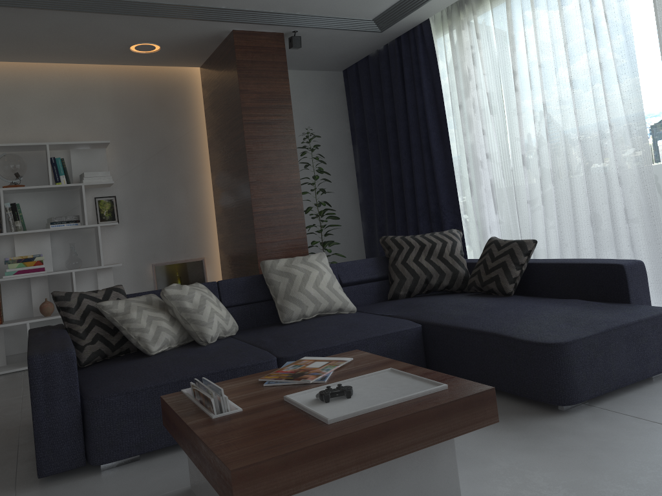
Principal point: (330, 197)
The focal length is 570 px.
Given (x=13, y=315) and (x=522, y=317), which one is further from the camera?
(x=13, y=315)

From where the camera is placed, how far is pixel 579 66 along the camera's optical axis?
12.5 feet

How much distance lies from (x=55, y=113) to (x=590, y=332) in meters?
4.63

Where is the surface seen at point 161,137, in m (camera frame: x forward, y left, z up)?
(5.49, 1.62, 0.58)

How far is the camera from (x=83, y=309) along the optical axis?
9.50ft

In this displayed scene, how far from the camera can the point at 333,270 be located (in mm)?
3822

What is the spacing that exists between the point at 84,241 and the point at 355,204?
2.76 m

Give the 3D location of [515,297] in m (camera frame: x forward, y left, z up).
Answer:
(3.31, -1.07, -0.58)

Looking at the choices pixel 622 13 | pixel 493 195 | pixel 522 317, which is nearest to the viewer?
pixel 522 317

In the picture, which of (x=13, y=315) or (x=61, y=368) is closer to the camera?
(x=61, y=368)

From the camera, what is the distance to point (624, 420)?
2175 millimetres

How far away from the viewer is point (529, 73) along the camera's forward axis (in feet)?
13.6

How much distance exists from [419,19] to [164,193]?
2844 mm

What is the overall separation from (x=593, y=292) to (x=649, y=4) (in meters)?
1.80

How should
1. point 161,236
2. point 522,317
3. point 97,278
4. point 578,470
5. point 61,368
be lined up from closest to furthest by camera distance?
point 578,470, point 61,368, point 522,317, point 97,278, point 161,236

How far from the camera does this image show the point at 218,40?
4900 mm

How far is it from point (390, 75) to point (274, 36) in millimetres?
1328

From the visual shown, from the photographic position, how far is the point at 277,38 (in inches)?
192

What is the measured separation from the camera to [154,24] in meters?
4.39

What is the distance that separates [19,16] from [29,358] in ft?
9.05

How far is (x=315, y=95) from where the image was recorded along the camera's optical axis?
20.2 feet

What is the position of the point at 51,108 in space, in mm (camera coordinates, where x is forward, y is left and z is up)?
(5062, 2478, 789)

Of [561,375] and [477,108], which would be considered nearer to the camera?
[561,375]
